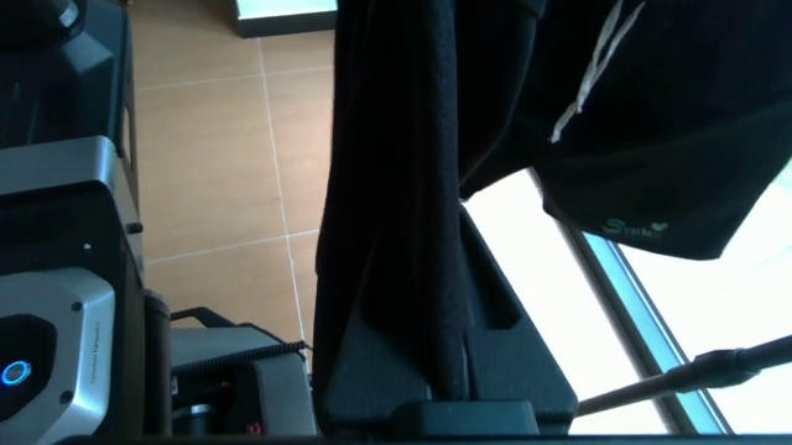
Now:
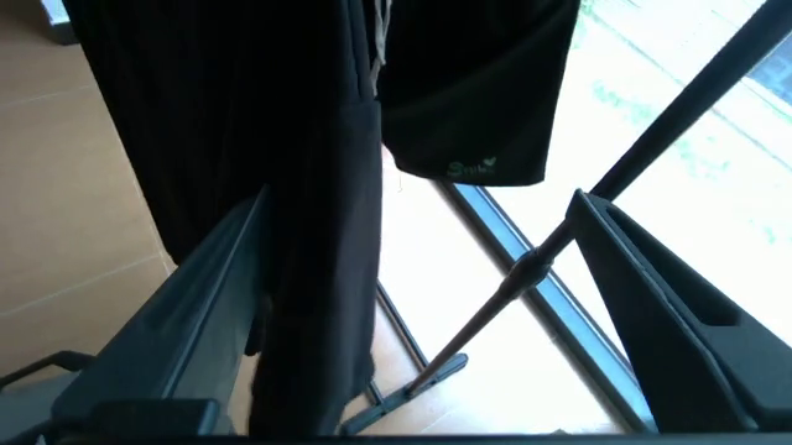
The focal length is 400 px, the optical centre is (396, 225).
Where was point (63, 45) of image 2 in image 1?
[243, 37]
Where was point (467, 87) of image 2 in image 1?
[663, 149]
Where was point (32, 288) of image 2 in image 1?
[182, 244]
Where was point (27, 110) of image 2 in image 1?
[205, 89]
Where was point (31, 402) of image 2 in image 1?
[175, 346]
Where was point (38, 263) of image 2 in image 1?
[190, 223]
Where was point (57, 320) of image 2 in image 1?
[195, 276]
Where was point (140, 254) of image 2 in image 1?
[270, 233]
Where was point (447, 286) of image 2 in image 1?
[551, 332]
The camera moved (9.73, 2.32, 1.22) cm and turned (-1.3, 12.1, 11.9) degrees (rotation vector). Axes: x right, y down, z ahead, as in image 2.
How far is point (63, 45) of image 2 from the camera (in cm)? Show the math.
In image 1: (243, 37)
Lens distortion: too large to triangulate
Depth ≈ 144.2 cm
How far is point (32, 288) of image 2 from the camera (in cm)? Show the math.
In image 1: (182, 244)
Lens distortion: too large to triangulate
Depth ≈ 103.7 cm
